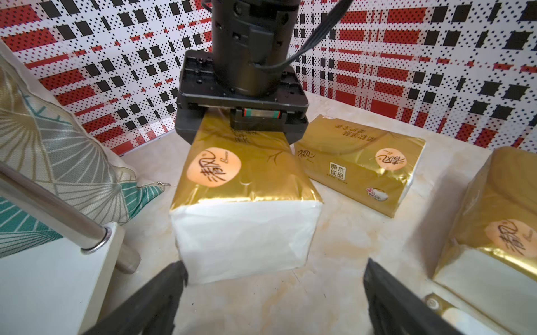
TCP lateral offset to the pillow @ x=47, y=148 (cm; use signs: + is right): -23.8
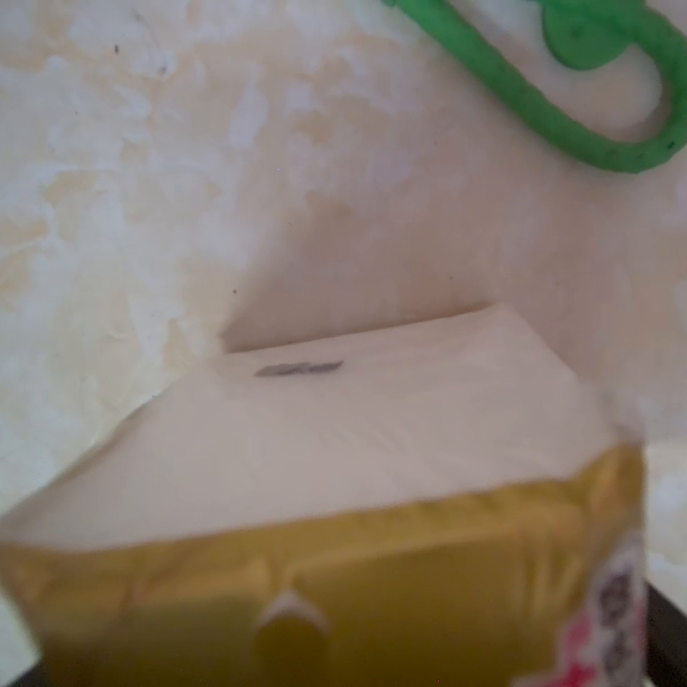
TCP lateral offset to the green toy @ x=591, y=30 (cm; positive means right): 4.8
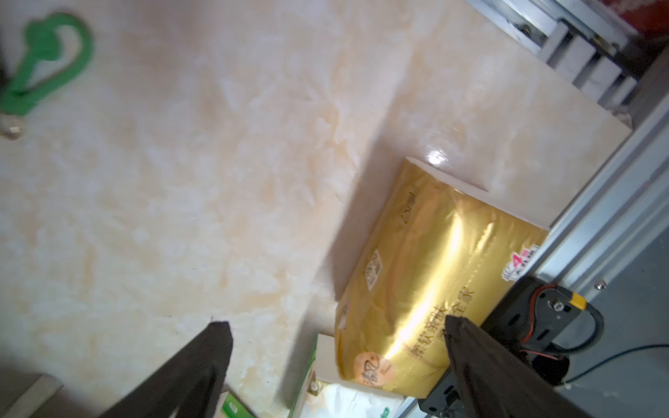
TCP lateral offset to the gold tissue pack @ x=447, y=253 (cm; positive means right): 6.6
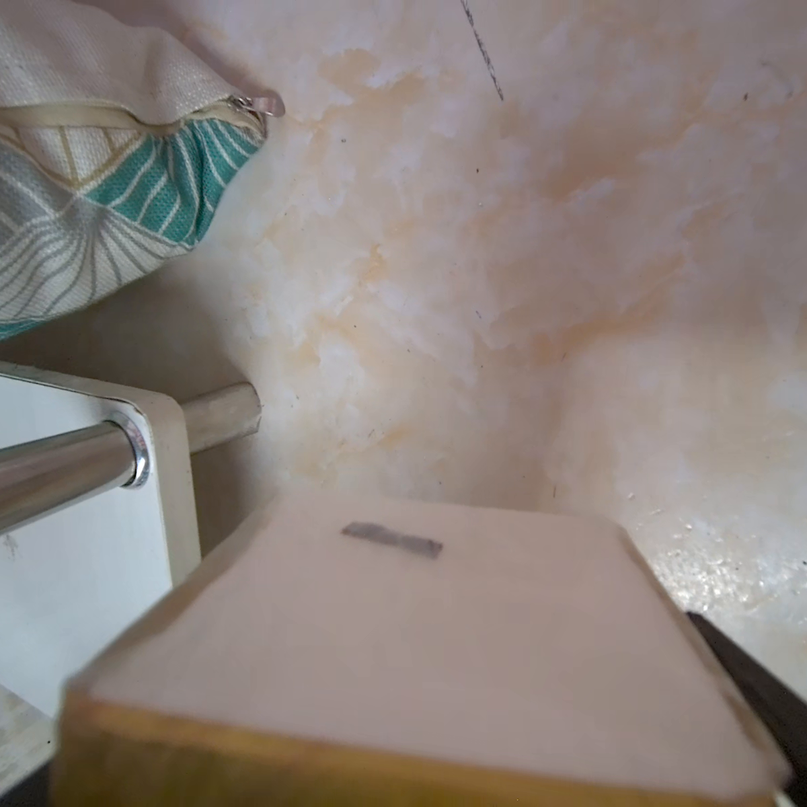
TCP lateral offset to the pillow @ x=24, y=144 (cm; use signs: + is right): -14.6
